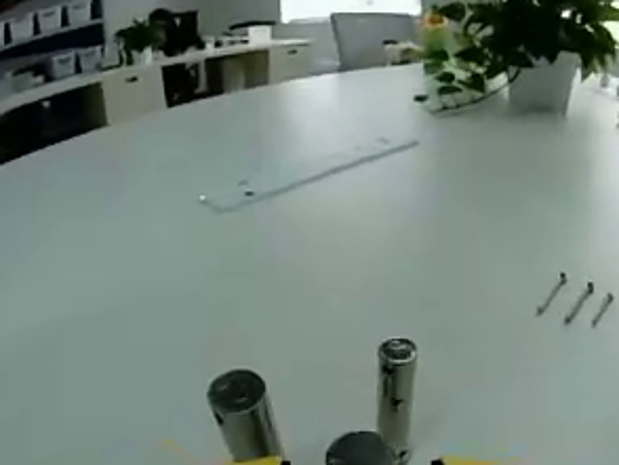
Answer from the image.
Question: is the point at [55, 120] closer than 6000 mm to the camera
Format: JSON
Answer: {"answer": true}

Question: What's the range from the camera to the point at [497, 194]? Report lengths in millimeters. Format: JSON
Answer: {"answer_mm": 414}

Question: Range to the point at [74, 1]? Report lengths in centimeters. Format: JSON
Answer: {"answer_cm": 392.8}

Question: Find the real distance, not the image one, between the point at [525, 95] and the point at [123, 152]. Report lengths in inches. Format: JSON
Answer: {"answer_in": 29.3}

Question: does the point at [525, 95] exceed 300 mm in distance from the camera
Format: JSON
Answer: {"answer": true}

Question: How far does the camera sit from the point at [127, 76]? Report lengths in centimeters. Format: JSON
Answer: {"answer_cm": 249.5}

